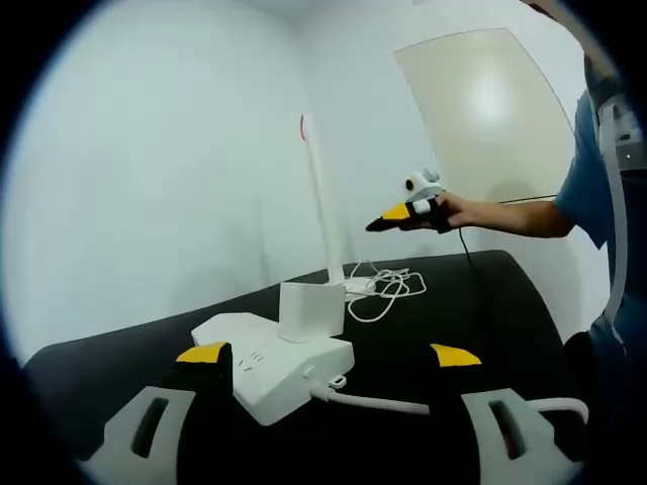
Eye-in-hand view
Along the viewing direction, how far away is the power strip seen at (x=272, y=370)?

13.2 cm

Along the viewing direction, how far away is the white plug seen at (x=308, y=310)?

17.8 cm

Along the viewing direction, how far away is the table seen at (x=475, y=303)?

23.7 cm

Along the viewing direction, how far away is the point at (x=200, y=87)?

49.6 cm

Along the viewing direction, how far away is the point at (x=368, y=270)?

66.9 cm

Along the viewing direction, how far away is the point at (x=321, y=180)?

46.6 cm

